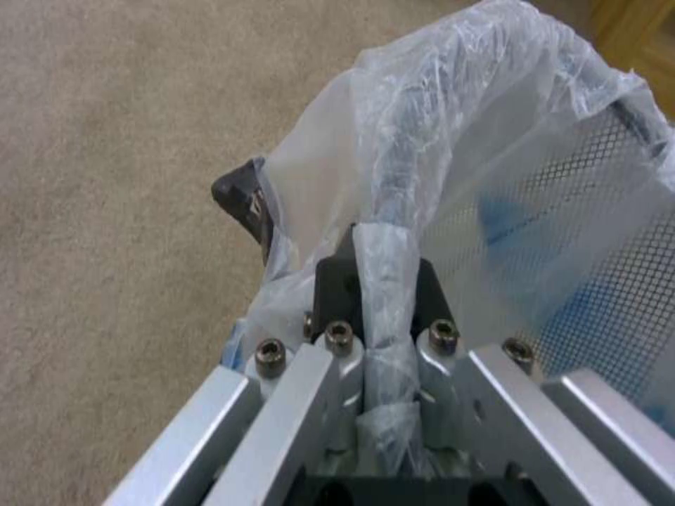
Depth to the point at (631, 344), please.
Looking through the camera, the point at (631, 344) is about 19.8 centimetres away.
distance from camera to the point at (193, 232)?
In this image, the depth of the point at (193, 232) is roughly 43.5 centimetres.
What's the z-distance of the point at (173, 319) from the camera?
The point at (173, 319) has a depth from the camera of 38.4 centimetres.
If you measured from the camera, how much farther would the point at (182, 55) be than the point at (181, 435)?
Compared with the point at (181, 435), the point at (182, 55) is farther from the lens by 49.9 centimetres.
